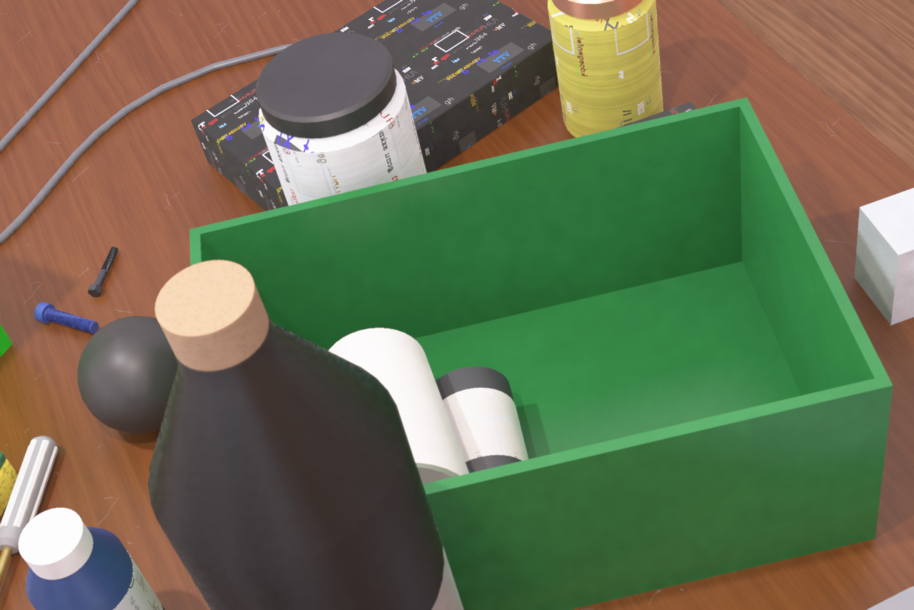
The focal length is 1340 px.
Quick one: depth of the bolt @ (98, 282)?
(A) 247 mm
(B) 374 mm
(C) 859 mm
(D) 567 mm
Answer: C
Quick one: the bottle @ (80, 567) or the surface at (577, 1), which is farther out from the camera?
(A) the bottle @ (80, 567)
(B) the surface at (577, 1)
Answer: B
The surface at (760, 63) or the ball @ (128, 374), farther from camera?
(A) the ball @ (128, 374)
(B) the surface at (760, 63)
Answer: B
